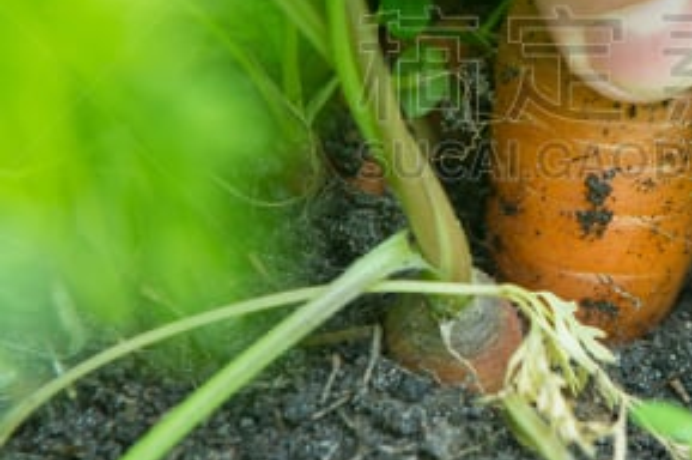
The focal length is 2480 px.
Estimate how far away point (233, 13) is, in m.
0.258
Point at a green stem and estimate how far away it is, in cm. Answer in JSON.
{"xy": [381, 97], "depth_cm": 25.5}
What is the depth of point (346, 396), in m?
0.257
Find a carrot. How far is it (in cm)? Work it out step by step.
Location: (595, 185)
Opposite edges: (511, 8), (657, 322)
Size in the image = sqrt((657 - 511)^2 + (322 - 8)^2) = 346 px
True size: about 3.8 cm
Distance from the camera = focal length * true size / size in the image = 2480 * 3.8 / 346 = 27.2 cm
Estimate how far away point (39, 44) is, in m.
0.217
